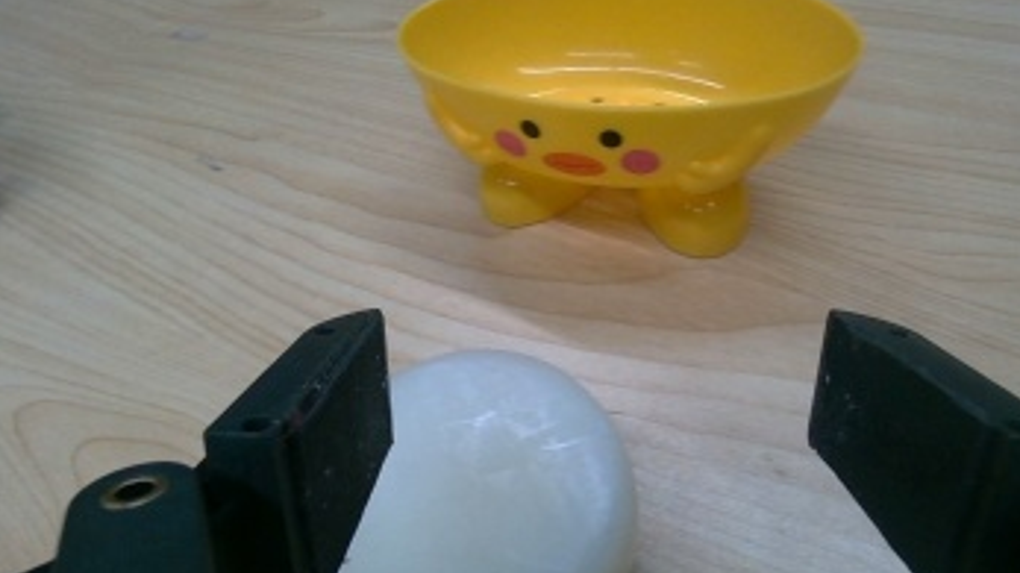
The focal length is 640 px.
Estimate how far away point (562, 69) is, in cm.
21.6
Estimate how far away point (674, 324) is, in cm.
17.8
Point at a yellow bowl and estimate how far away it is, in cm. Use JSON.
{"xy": [639, 83], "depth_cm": 21.2}
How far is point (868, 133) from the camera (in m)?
0.218
